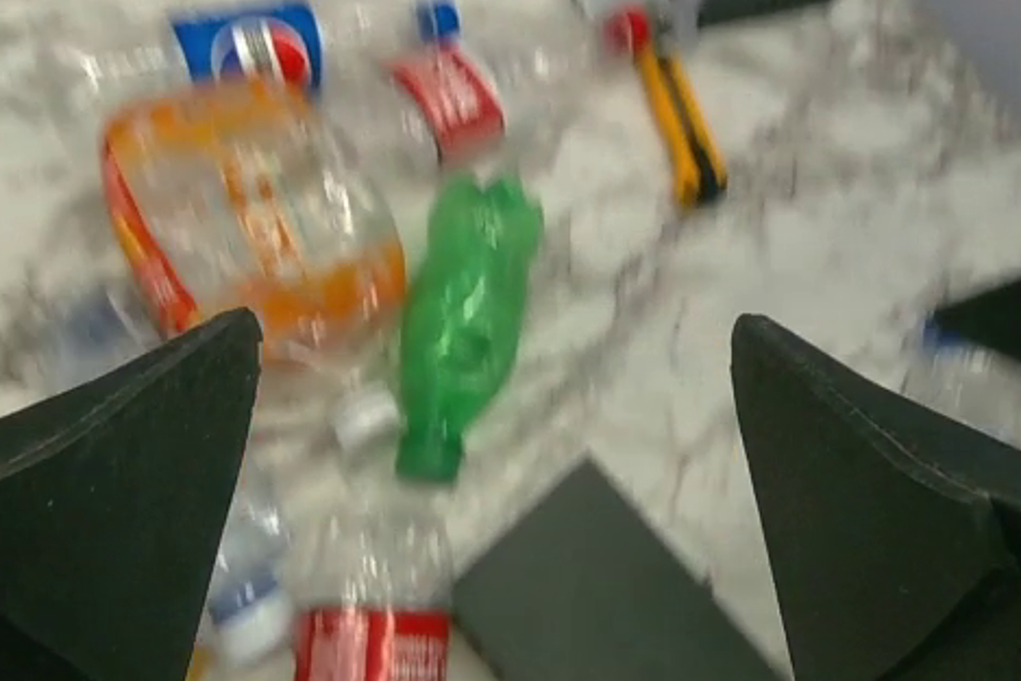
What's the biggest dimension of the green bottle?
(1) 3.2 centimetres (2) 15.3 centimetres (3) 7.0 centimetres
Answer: (2)
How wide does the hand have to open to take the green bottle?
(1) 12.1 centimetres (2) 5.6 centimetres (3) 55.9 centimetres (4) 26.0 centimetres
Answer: (2)
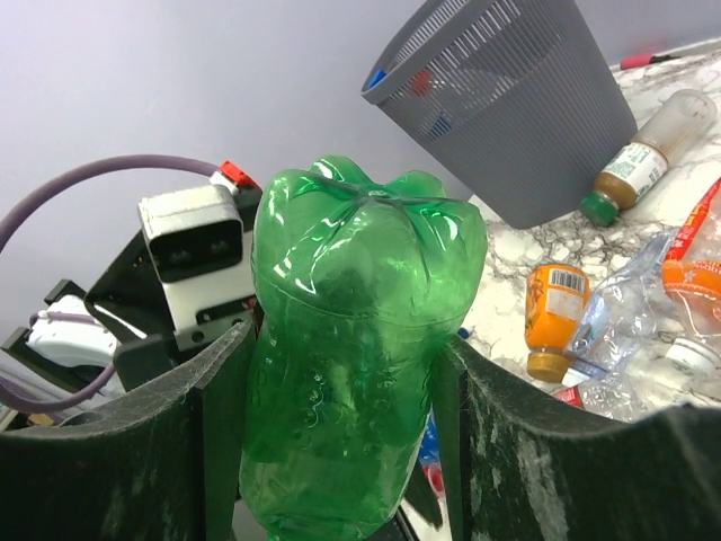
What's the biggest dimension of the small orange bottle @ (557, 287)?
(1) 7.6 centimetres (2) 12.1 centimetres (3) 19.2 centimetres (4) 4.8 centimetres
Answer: (2)
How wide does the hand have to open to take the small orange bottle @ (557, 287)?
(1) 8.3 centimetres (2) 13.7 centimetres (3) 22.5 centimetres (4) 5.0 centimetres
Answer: (4)
